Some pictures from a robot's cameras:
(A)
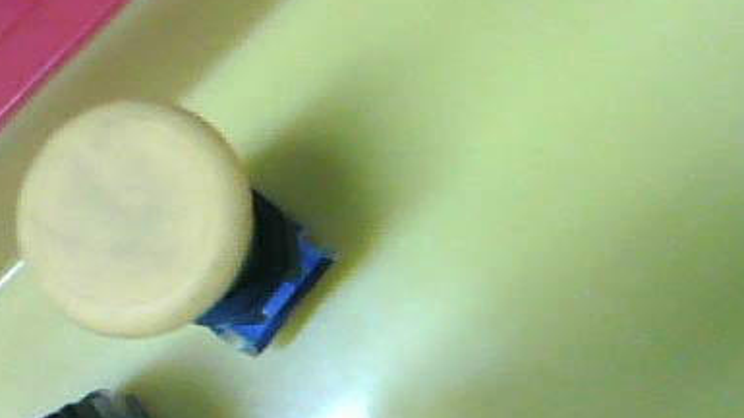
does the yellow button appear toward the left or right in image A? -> Left.
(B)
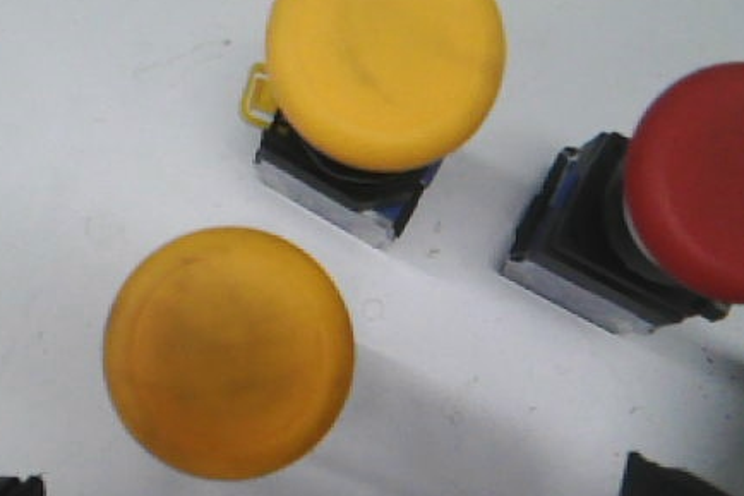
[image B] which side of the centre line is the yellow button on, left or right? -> Left.
